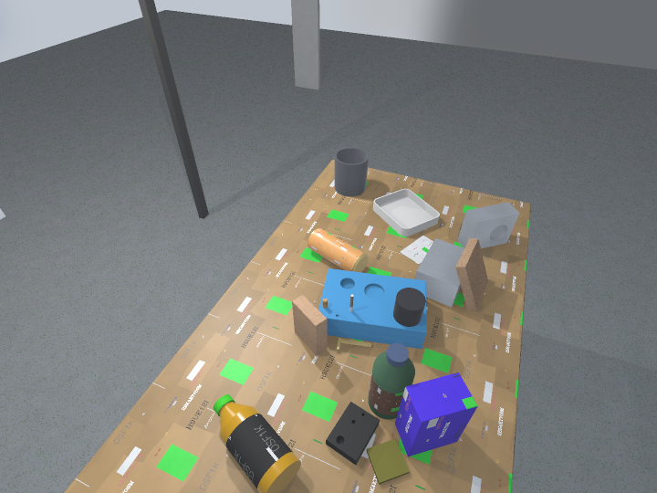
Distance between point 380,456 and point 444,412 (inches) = 5.3
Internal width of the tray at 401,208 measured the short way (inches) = 4.3
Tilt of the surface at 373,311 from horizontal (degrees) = 0
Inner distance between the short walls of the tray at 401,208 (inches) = 5.1
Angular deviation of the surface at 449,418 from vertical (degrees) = 1
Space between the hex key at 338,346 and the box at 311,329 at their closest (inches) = 0.6
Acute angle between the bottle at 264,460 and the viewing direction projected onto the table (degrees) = 45
